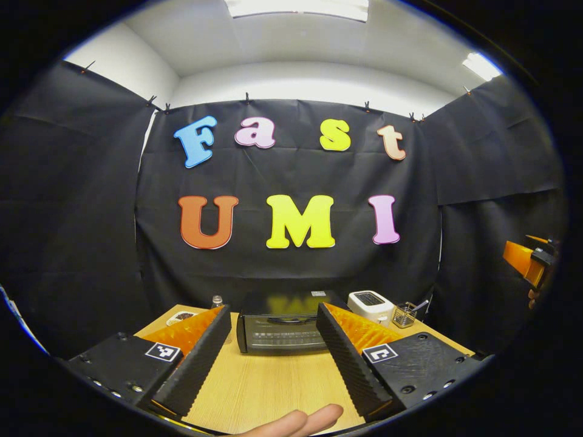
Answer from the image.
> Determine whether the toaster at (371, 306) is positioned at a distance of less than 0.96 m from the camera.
yes
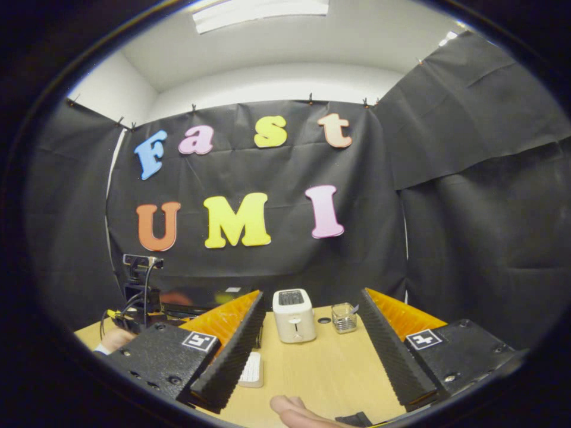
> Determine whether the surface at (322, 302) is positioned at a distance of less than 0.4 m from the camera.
no
